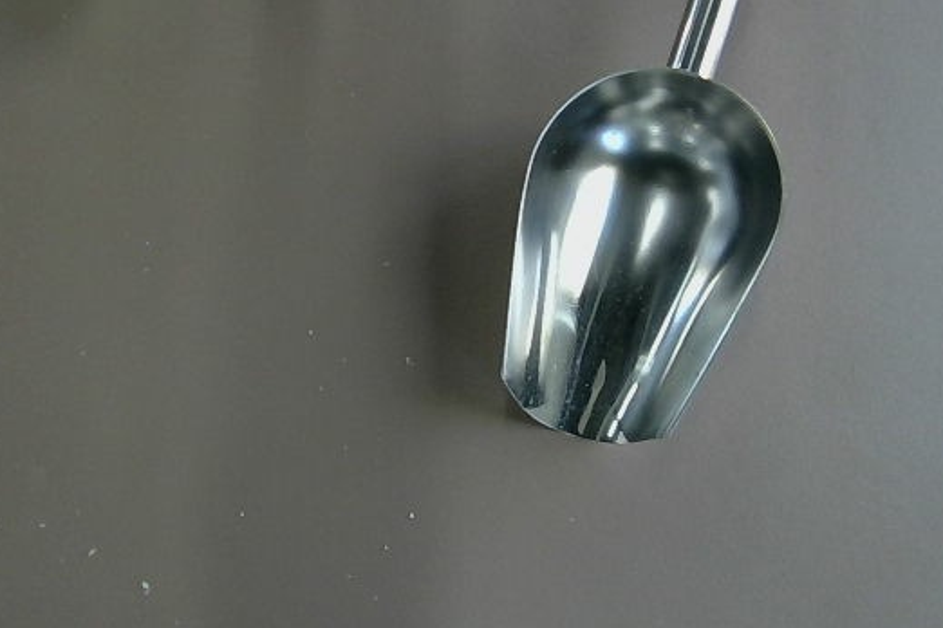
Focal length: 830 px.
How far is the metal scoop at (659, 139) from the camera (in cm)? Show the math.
Real size: about 8.6 cm
Edge pixels: (554, 119), (777, 163)
Size in pixels = sqrt((777 - 554)^2 + (163 - 119)^2) = 227 px
Distance = focal length * real size / size in pixels = 830 * 8.6 / 227 = 31.4 cm
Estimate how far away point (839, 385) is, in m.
0.344
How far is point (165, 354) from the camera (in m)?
0.358
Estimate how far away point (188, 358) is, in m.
0.357
